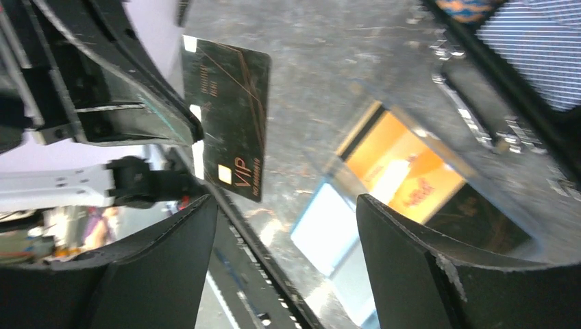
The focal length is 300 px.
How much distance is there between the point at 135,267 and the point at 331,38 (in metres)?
0.370

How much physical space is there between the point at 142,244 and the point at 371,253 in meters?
0.087

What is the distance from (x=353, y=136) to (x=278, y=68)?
171mm

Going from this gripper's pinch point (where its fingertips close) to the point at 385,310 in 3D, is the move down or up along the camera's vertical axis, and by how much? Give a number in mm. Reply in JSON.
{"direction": "down", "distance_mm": 35}

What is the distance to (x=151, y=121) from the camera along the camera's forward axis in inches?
6.89

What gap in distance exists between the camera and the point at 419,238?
0.087 metres

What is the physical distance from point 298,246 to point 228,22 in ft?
1.346

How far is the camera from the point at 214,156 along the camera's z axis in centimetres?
18.2

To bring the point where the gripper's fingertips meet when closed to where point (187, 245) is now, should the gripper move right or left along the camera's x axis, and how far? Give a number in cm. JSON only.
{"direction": "left", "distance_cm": 3.5}

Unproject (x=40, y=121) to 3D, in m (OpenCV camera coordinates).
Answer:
(-0.151, -0.027, 0.178)

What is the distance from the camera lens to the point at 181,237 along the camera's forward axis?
0.100 metres

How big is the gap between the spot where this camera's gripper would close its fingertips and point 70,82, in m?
0.148

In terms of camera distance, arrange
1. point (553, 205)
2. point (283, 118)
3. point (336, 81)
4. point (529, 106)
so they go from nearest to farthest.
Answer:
point (529, 106), point (553, 205), point (336, 81), point (283, 118)

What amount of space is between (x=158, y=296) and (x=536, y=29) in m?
0.290

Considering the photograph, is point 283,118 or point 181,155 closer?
point 283,118

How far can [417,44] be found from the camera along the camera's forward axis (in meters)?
0.301

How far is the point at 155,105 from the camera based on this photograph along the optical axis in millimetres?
168

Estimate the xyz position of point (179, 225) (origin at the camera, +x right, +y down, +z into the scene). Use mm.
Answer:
(-37, 20, 100)

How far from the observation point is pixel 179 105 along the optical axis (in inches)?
6.76

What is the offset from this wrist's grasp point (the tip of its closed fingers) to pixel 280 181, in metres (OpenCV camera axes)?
(-0.011, 0.006, 0.283)

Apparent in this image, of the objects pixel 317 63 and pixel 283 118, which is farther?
pixel 283 118

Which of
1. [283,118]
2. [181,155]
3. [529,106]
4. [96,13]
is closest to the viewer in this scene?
[96,13]

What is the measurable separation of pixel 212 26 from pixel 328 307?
1.737ft

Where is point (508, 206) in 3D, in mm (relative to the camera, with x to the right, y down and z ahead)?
(184, 34, 246)

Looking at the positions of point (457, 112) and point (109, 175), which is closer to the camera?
point (457, 112)

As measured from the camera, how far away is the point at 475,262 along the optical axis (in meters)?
0.064

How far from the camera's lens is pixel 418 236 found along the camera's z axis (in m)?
0.089
